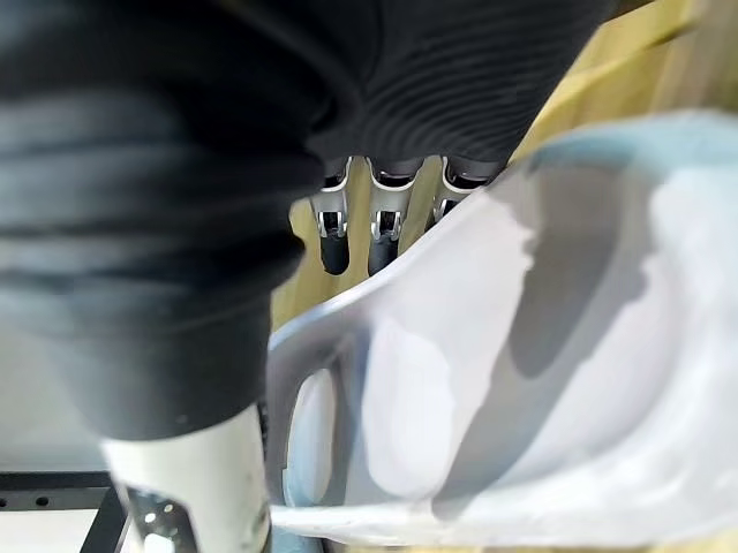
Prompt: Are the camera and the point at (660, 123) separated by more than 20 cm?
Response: no

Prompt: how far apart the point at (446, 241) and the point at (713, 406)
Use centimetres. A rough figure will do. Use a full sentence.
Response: A string stretched from the point at (446, 241) to the point at (713, 406) would measure 9 cm.

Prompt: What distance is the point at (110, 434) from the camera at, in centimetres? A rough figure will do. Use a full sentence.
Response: Seen from the camera, the point at (110, 434) lies at a depth of 5 cm.

